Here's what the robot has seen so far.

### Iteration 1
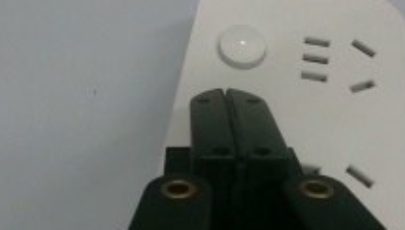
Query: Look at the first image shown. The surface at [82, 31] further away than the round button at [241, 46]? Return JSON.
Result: {"estimate": true}

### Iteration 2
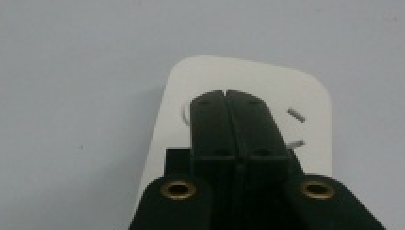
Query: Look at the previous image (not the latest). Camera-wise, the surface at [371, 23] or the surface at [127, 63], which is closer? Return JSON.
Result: {"estimate": "surface at [371, 23]"}
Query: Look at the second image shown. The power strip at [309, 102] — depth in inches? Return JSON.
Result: {"estimate_in": 6.6}
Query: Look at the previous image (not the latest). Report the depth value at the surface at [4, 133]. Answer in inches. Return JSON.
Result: {"estimate_in": 5.8}
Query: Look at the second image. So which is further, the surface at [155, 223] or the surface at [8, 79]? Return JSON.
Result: {"estimate": "surface at [8, 79]"}
